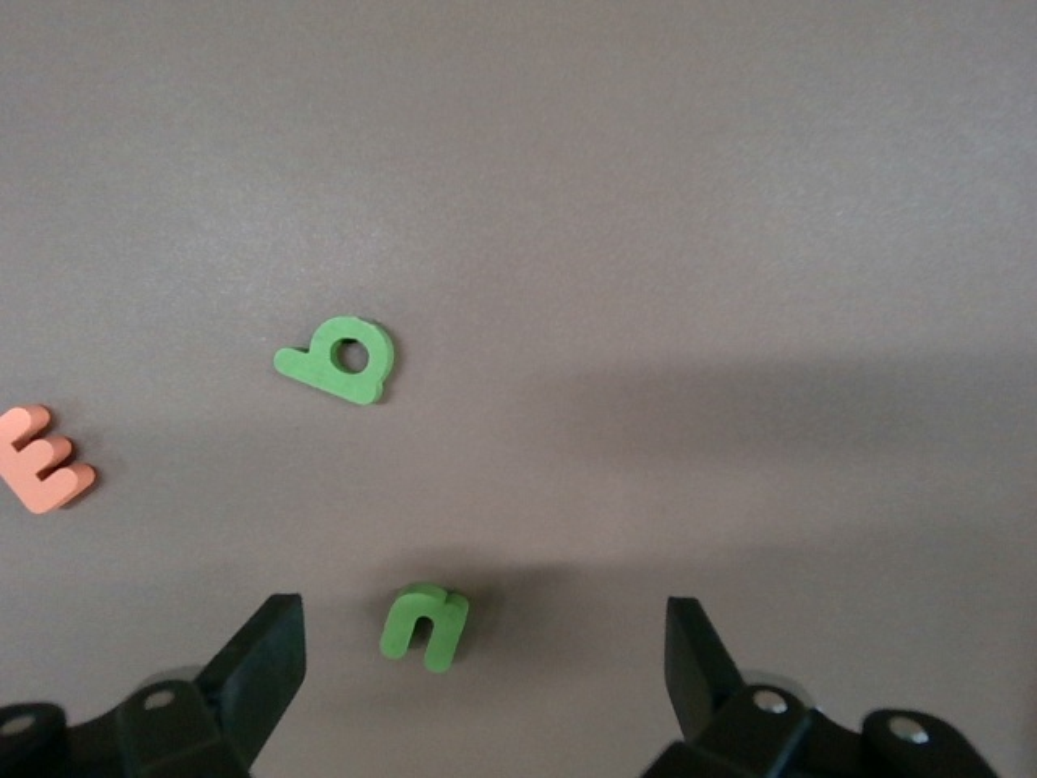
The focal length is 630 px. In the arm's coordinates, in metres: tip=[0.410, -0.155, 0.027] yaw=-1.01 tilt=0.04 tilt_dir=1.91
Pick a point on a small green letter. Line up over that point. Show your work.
Small green letter: at (423, 600)
Where the gripper would land: (495, 581)
Offset right in the picture ~ -0.022 m
Offset up in the picture ~ -0.003 m
Picture right, in the arm's axes = (cos(yaw), sin(yaw)) = (cos(-1.01), sin(-1.01)) = (0.532, -0.847)
Picture up, in the arm's axes = (-sin(yaw), cos(yaw)) = (0.847, 0.532)
Move = offset right * picture right + offset up * picture up = -0.022 * (0.532, -0.847) + (-0.003) * (0.847, 0.532) = (-0.014, 0.017) m
Target = tip + move = (0.410, -0.155) + (-0.014, 0.017) = (0.396, -0.138) m
Distance to move = sqrt((-0.014)**2 + 0.017**2) = 0.022 m
Lined up already (within 0.02 m)? 0.022 >= 0.02, so no
